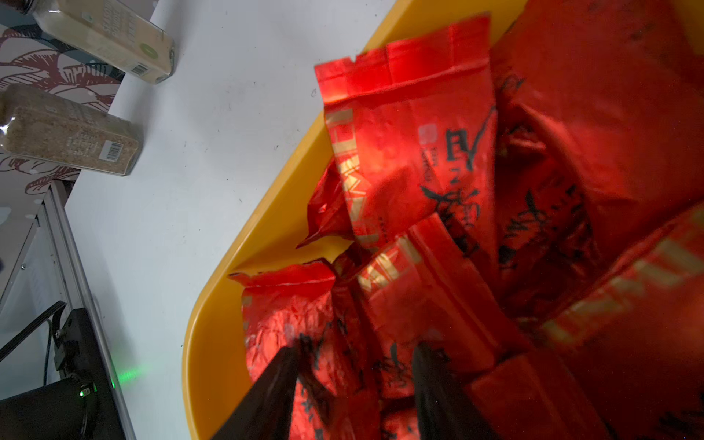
3D distance between point x=494, y=110 and point x=126, y=410:
0.388 meters
lens-to-point x=458, y=136 distance:
0.077 meters
straight-line distance point x=244, y=136 to point x=605, y=161:
0.214 meters
point x=605, y=161 camera range:
0.069 meters
point x=494, y=110 depth (from camera):
0.074 meters
point x=458, y=136–point x=294, y=212 distance:
0.070 meters
camera depth of point x=294, y=212:
0.109 meters
